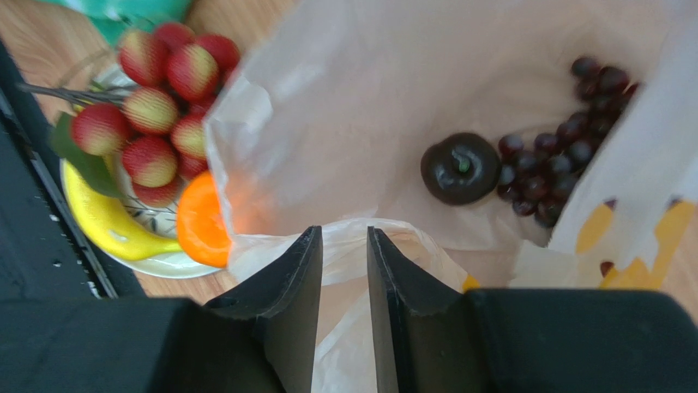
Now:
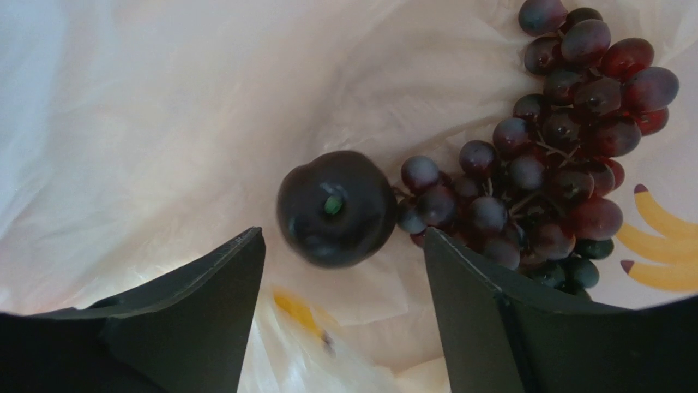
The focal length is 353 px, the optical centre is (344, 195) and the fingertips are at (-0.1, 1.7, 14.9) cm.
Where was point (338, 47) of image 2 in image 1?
[469, 83]
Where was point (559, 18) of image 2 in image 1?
[596, 70]
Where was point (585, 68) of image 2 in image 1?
[614, 93]
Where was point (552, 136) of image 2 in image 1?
[595, 131]
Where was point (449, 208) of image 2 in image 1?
[532, 161]
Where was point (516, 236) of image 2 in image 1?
[575, 180]
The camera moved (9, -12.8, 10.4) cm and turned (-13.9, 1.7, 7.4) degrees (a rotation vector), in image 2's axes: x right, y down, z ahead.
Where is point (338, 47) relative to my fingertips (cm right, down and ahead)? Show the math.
Match in image 1: (469, 83)
Lens distortion: small
Corrected for the turn = (469, 83) rotated by (13.9, -1.7, -7.4) degrees = (449, -37)
Shift in x = 449 - 338 = 111 px
Pixels from centre = 449 - 344 = 105 px
Depth = (focal length × move right - pixels from centre × move ahead) / shift = (353 × 9 - 105 × 10.4) / 111 = (3177 - 1092) / 111 = 2085 / 111 = 18.8 cm
Right of the camera = (x - centre x) × depth / focal length = (338 - 344) × 18.8 / 353 = -0.3 cm
Down from the camera = (y - centre y) × depth / focal length = (47 - 195) × 18.8 / 353 = -7.9 cm
From the fingertips = (right, down, depth) - fingertips = (-0.3, -7.9, 18.8) - (-0.1, 1.7, 14.9) = (-0.2, -9.6, 3.9) cm
Would closing now pinch that exact spot? no
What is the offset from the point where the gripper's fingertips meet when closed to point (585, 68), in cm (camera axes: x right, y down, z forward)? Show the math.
Match in image 1: (614, 93)
Lens distortion: small
Corrected for the turn = (614, 93) rotated by (13.9, -1.7, -7.4) degrees = (607, -44)
Shift in y = -44 - 68 = -112 px
Pixels from centre = -44 - 195 = -239 px
Depth = (focal length × move down - pixels from centre × move ahead) / shift = (353 × (-12.8) - (-239) × 10.4) / (-112) = (-4518.4 - (-2485.6)) / (-112) = -2032.8 / (-112) = 18.1 cm
Right of the camera ≈ 12.6 cm
Down from the camera ≈ -6.6 cm
From the fingertips = (right, down, depth) - fingertips = (12.6, -6.6, 18.1) - (-0.1, 1.7, 14.9) = (12.7, -8.3, 3.2) cm
Would closing now pinch that exact spot? no
